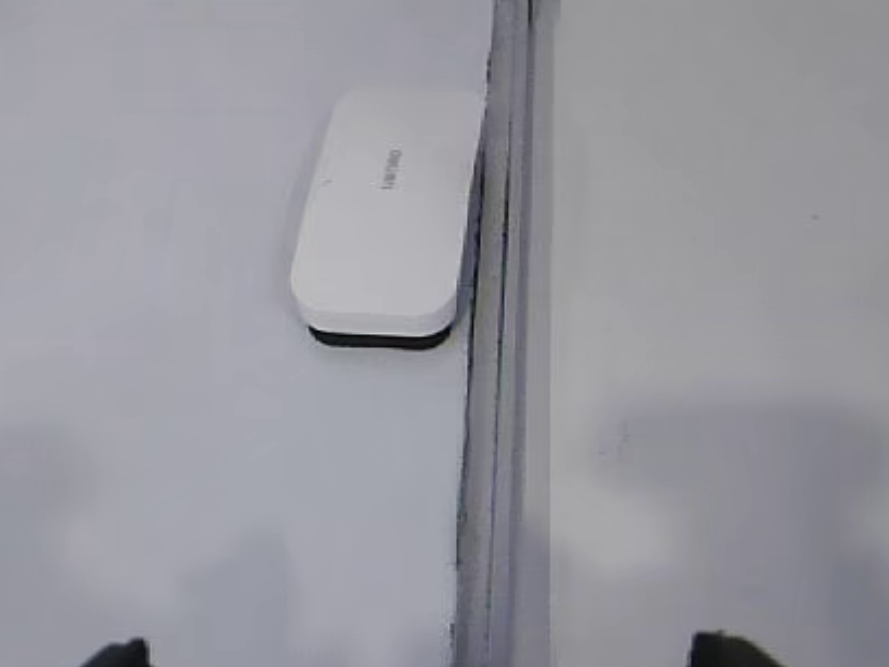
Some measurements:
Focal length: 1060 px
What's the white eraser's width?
6.1cm

